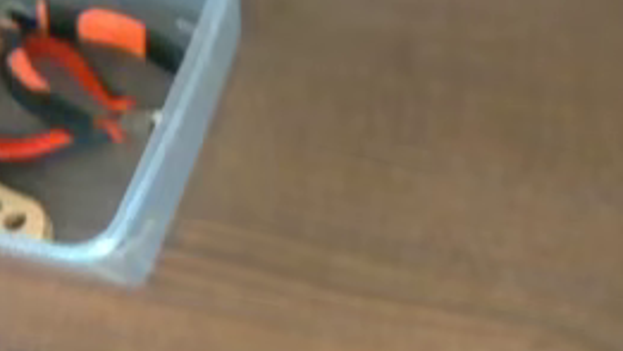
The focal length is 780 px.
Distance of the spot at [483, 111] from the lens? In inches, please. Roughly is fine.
18 in

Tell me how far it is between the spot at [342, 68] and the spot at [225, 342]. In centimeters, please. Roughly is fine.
17 cm

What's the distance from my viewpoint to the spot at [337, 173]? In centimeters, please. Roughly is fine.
43 cm

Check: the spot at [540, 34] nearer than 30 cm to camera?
No

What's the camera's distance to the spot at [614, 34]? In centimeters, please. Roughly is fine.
46 cm

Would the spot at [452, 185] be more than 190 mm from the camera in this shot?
Yes

